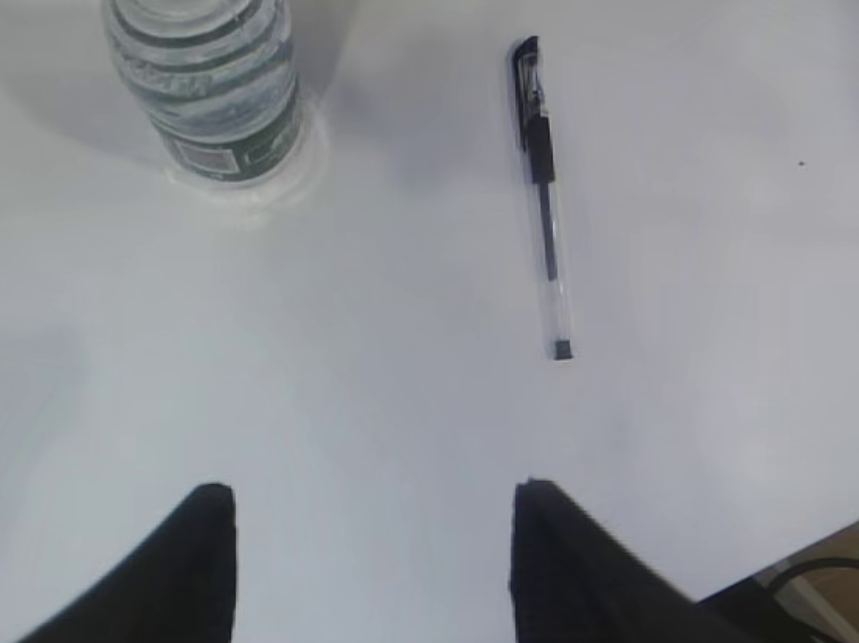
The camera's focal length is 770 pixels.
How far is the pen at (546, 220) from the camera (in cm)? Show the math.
Real span ≈ 14.7 cm
Edges: (523, 42), (564, 359)
Span in the image = √((564 - 523)² + (359 - 42)²) = 320 px
Depth = focal length · real span / span in the image = 770 · 14.7 / 320 = 35.4 cm
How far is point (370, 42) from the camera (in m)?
0.354
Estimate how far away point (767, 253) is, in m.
0.362
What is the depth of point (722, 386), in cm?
35.7
